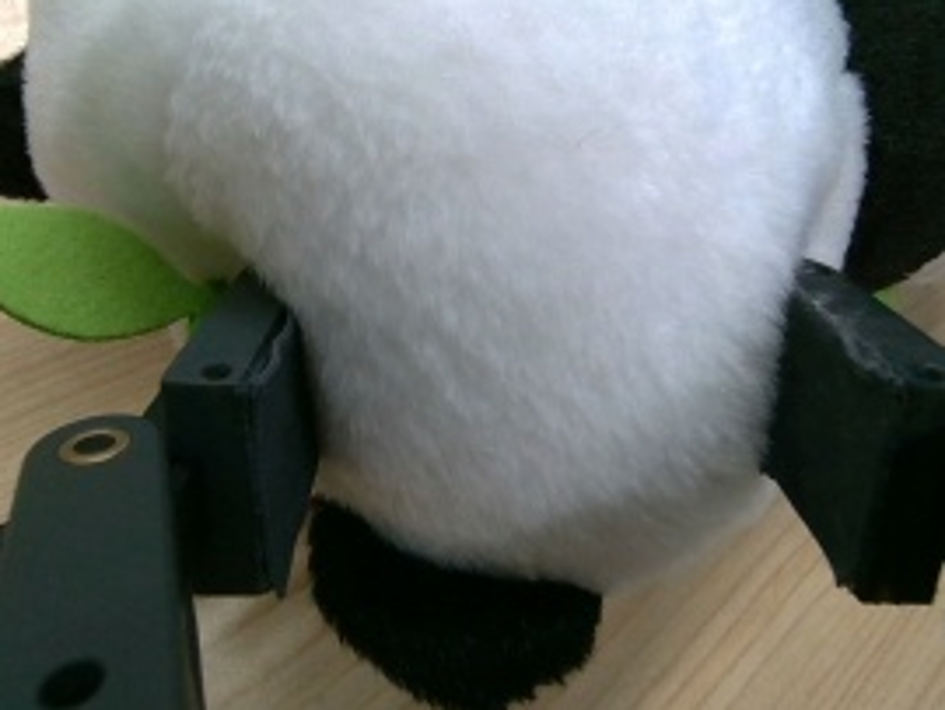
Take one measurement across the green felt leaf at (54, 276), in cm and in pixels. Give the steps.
Real span ≈ 2.0 cm
Endpoints: (44, 330), (68, 207)
Apparent span = sqrt((68 - 44)^2 + (330 - 207)^2) = 125 px
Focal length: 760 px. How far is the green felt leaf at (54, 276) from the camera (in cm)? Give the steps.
Depth = focal length * real span / apparent span = 760 * 2.0 / 125 = 12.2 cm
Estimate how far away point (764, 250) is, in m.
0.086
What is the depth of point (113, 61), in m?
0.095
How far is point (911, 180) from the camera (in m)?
0.122
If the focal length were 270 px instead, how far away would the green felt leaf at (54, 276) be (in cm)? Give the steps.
Depth = focal length * real span / apparent span = 270 * 2.0 / 125 = 4.3 cm
